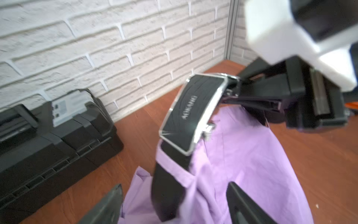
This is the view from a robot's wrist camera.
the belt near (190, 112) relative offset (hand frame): Right by 1 inch; up by 1 inch; forward by 2 inches.
